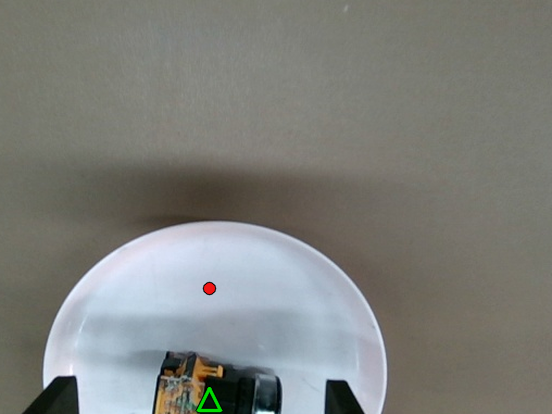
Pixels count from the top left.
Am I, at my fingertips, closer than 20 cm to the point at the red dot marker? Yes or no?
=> Yes
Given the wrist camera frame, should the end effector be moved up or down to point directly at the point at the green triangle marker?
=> Down
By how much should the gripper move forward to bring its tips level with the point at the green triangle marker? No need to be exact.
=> ~5 cm
